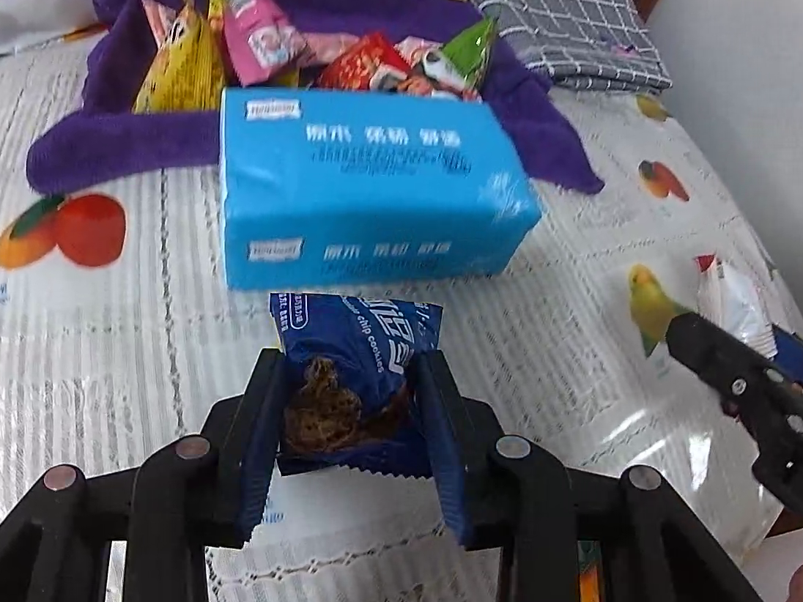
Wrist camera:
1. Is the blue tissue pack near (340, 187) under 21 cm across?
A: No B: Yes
B
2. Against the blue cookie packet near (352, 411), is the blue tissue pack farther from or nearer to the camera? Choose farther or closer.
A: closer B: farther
B
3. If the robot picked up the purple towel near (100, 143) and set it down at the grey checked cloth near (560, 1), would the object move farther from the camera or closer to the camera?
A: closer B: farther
B
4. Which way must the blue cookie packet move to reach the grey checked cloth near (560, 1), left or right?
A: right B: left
A
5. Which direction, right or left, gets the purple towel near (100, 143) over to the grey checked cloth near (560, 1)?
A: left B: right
B
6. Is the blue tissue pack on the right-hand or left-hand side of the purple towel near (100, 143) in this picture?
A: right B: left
A
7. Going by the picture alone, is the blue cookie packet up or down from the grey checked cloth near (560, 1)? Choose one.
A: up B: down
B
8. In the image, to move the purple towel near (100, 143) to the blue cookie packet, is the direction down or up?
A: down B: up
A
